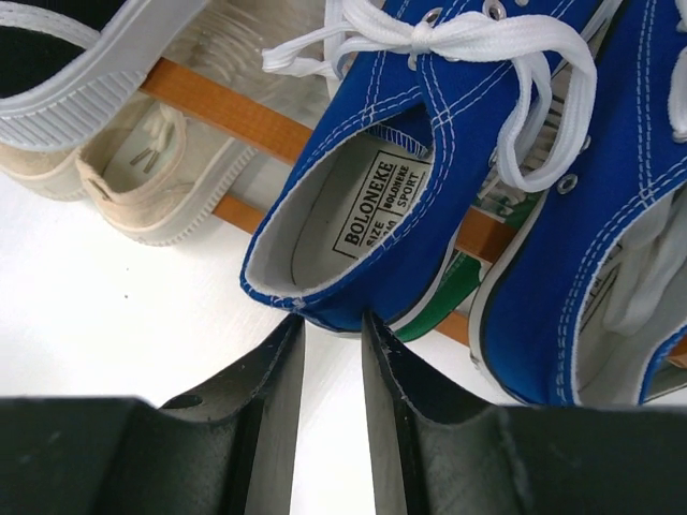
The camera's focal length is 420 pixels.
- viewer distance to the spot at pixel (x=70, y=320): 14.4 inches
- the spot at pixel (x=612, y=171) depth estimate: 5.6 inches
- the spot at pixel (x=674, y=132) depth value: 5.1 inches
- sensor-to-spot at pixel (x=663, y=296) distance: 6.2 inches
- camera depth of the spot at pixel (x=488, y=108): 5.5 inches
- nearest to cam (the spot at pixel (x=262, y=317)|the spot at pixel (x=351, y=116)): the spot at pixel (x=351, y=116)
- point-to-point distance the spot at pixel (x=262, y=317)–the spot at pixel (x=663, y=296): 11.0 inches
